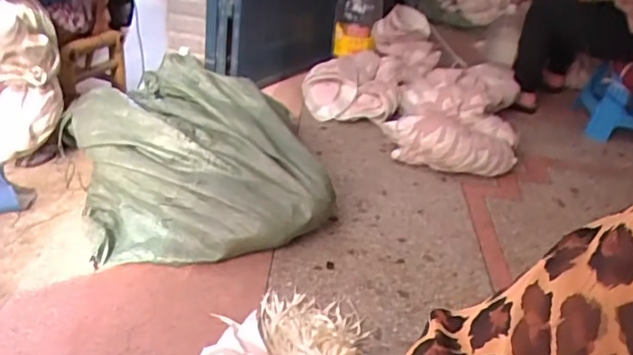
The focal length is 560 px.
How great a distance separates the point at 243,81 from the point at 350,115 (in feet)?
2.263

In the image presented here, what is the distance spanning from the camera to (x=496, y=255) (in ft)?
5.170

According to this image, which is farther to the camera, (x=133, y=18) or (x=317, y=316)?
(x=133, y=18)

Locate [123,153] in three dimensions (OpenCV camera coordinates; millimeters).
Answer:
(-471, -58, 1379)

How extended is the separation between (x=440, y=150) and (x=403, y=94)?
634mm

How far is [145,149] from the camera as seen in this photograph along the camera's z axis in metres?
1.382

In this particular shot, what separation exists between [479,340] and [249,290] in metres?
1.026

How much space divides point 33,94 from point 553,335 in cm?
147.9

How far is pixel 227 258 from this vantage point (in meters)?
1.308

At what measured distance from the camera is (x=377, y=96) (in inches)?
87.52

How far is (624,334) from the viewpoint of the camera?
0.771 feet

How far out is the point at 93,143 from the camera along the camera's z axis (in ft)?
4.660

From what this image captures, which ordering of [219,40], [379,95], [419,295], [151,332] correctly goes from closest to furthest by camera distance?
[151,332]
[419,295]
[219,40]
[379,95]

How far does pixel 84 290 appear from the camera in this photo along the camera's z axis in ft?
3.895

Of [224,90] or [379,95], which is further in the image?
[379,95]

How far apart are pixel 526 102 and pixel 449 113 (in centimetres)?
61.4

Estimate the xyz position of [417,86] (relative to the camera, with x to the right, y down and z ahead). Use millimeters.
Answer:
(447, -403, 2505)

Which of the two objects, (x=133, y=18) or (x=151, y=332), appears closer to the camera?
(x=151, y=332)

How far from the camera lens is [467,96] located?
203.7cm

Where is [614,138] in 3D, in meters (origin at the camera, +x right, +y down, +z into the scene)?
(1.209, -0.159, 2.288)

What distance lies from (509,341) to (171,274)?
42.98 inches

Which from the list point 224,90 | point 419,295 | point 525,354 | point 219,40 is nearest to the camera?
point 525,354

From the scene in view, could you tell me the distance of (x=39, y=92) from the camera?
4.704 ft
